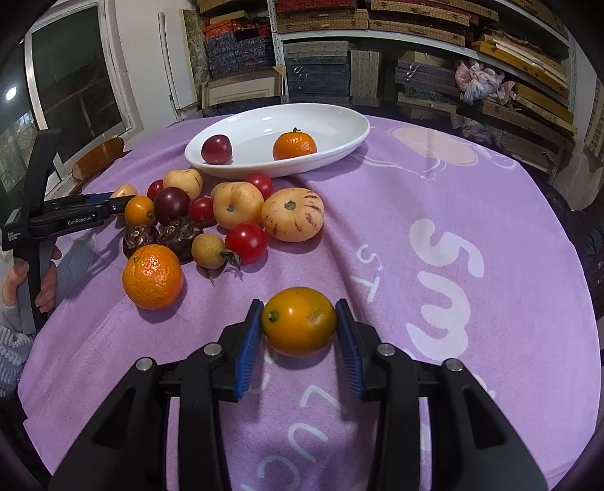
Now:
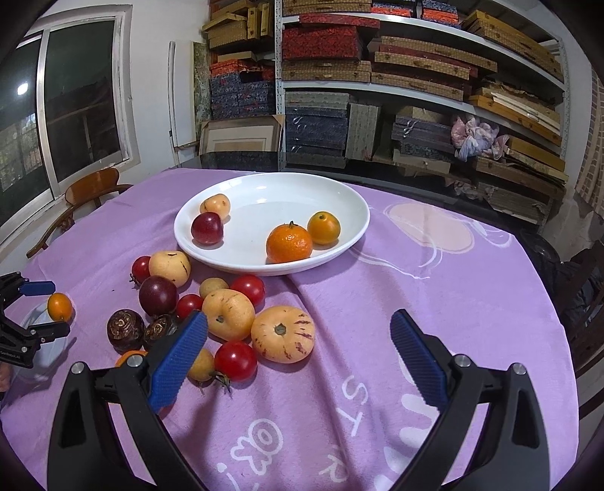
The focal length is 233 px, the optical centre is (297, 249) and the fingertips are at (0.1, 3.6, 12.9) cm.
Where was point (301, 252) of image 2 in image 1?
[306, 151]
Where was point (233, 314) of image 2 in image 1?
[243, 199]
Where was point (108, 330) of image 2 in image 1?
[123, 243]
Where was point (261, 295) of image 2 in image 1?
[270, 190]
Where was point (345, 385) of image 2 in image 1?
[359, 252]
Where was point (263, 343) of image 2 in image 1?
[273, 218]
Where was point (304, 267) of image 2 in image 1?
[309, 165]
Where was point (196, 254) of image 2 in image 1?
[208, 167]
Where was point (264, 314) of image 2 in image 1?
[274, 196]
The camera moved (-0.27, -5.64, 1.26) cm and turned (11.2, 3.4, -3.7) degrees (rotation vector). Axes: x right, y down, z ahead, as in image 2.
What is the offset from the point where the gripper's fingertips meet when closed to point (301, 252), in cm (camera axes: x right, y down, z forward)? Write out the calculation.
Match in image 1: (306, 151)
Lens distortion: too large to triangulate
Estimated depth ~ 22.3 cm
Right of the camera = (x - centre x) * depth / focal length = (301 - 297) * 22.3 / 233 = 0.4 cm
Down from the camera = (y - centre y) * depth / focal length = (252 - 249) * 22.3 / 233 = 0.3 cm
From the fingertips = (right, down, depth) - fingertips = (0.4, 0.3, 22.3) - (0.1, 3.6, 12.9) = (0.3, -3.3, 9.4) cm
If I closed now, would that point be between the fingertips? no
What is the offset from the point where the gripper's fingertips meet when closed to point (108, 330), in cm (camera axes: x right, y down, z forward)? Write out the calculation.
Match in image 1: (123, 243)
Lens distortion: too large to triangulate
Estimated depth ~ 15.0 cm
Right of the camera ~ -17.4 cm
Down from the camera ~ 7.5 cm
From the fingertips = (right, down, depth) - fingertips = (-17.4, 7.5, 15.0) - (0.1, 3.6, 12.9) = (-17.5, 3.9, 2.1) cm
If I closed now, would that point be between the fingertips? no
